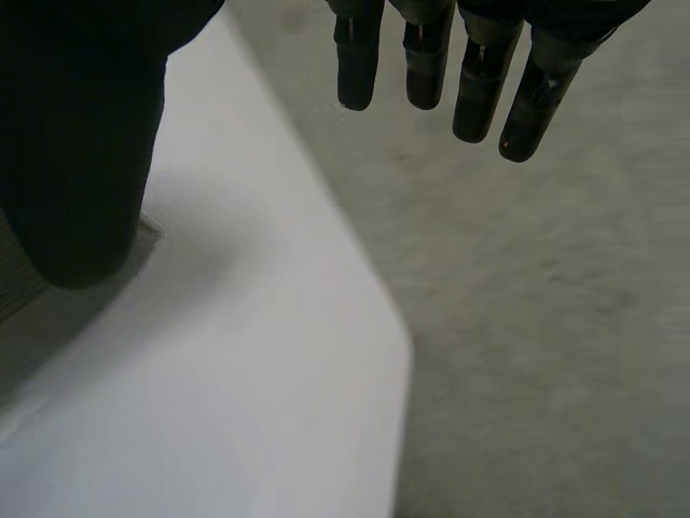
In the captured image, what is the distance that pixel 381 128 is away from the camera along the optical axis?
524mm

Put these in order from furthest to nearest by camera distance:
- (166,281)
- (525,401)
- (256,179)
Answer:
(525,401) > (256,179) > (166,281)

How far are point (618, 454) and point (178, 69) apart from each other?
0.77 metres

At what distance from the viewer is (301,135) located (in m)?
0.55

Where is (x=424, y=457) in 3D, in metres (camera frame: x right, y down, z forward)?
(0.140, 0.339, 0.711)

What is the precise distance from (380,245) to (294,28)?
0.29 metres

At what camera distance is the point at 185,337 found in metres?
0.26

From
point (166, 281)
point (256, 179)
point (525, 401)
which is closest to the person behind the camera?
point (166, 281)

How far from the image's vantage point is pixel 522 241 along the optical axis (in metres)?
0.54

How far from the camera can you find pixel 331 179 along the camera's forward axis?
1.844 ft

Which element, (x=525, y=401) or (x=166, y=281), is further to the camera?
(x=525, y=401)

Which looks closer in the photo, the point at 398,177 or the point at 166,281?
the point at 166,281

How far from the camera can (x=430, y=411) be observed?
67.0 centimetres

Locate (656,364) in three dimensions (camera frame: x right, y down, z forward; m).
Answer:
(0.419, 0.145, 0.559)

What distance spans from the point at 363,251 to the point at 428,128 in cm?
18.1

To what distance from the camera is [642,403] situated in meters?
0.58

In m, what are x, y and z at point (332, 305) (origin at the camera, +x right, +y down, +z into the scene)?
(-0.009, 0.052, 0.440)

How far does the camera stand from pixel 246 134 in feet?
1.46

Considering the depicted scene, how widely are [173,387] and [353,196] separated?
1.237 ft

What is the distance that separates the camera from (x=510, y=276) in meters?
0.56

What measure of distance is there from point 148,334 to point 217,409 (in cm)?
6.2

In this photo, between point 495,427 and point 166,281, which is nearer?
point 166,281

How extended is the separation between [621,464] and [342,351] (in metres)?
0.52
